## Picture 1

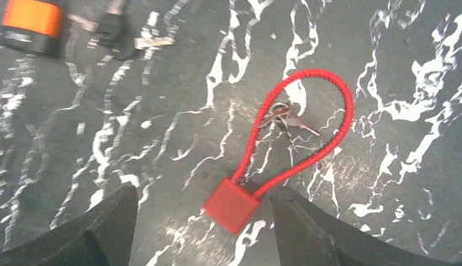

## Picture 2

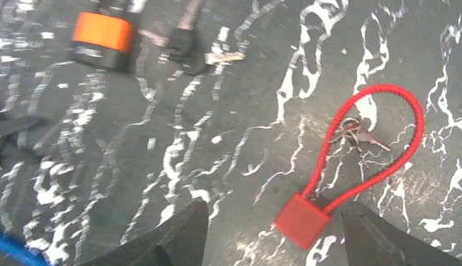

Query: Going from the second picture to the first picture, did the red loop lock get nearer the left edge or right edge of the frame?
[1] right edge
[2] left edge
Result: [2]
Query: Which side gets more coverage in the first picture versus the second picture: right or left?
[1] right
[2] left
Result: [1]
